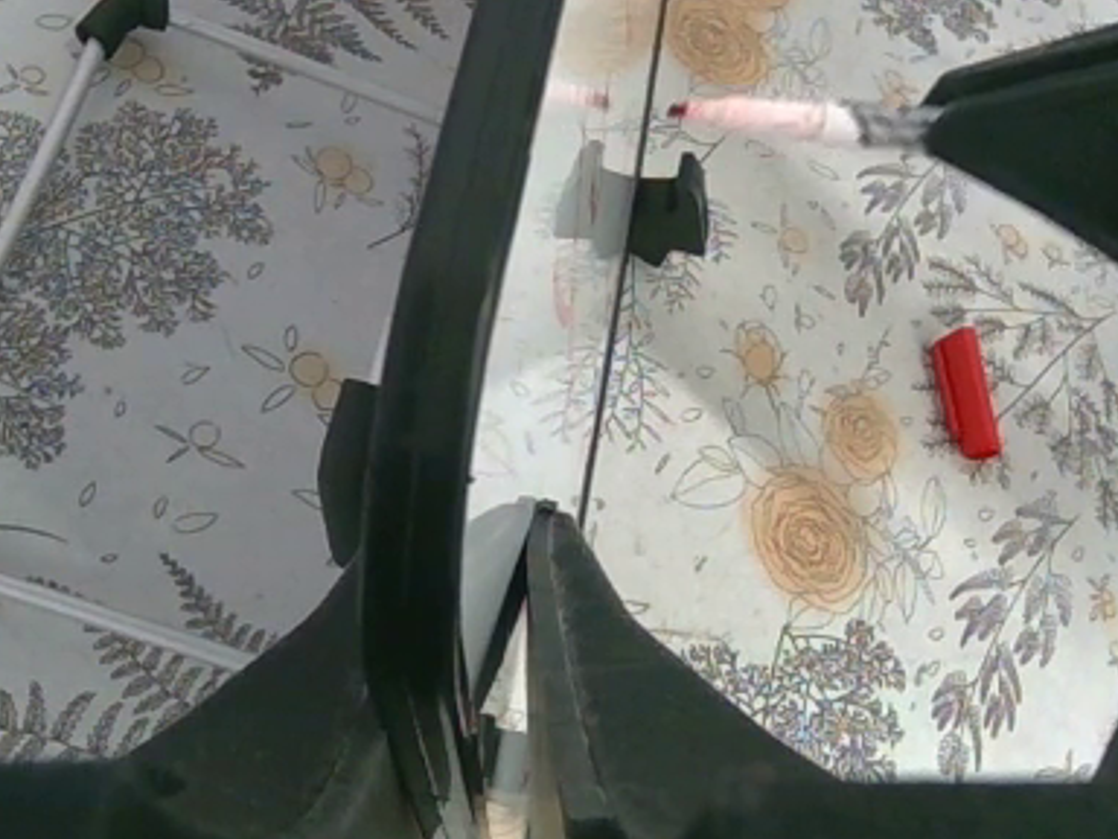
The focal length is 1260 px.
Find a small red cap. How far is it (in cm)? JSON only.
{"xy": [959, 365], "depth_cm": 38.6}
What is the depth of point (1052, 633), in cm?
36.7
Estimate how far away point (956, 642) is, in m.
0.35
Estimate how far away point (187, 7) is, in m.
0.33
